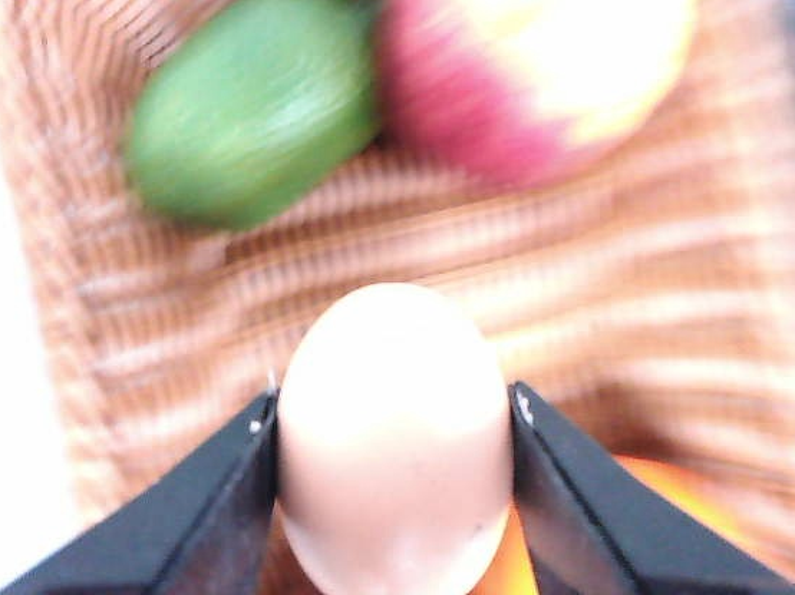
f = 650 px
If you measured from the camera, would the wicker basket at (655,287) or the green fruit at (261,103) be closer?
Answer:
Depth-wise, of the wicker basket at (655,287) and the green fruit at (261,103), the nearer is the green fruit.
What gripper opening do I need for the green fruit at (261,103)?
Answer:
From the image, the width of the green fruit at (261,103) is estimated at 5 cm.
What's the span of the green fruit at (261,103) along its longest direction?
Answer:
The object referred to as the green fruit at (261,103) is roughly 7 cm long.
